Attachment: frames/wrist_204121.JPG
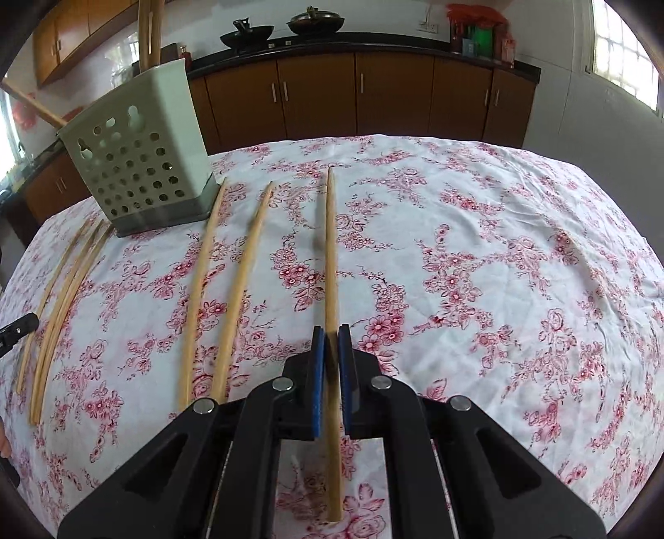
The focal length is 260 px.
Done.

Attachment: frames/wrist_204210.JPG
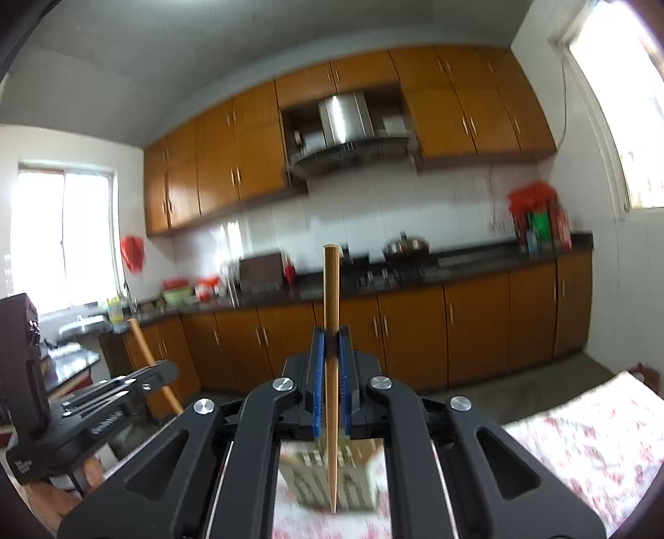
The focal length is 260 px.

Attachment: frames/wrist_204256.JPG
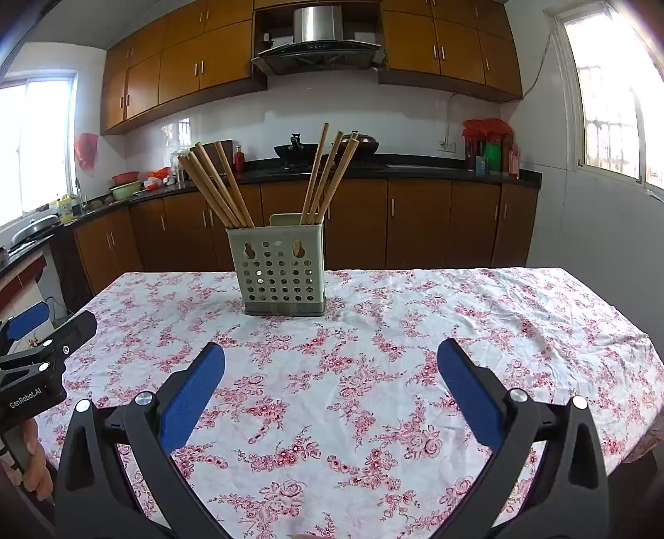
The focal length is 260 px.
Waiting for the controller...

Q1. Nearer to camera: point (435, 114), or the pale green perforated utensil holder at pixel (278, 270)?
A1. pale green perforated utensil holder at pixel (278, 270)

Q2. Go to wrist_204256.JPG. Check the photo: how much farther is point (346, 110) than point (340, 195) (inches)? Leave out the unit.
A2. 10.2

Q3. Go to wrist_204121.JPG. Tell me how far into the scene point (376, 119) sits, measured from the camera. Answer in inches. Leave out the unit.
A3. 45.4

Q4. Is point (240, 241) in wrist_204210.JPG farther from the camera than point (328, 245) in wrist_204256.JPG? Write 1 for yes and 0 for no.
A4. 1

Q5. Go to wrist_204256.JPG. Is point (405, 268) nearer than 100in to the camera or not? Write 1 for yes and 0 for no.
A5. 1

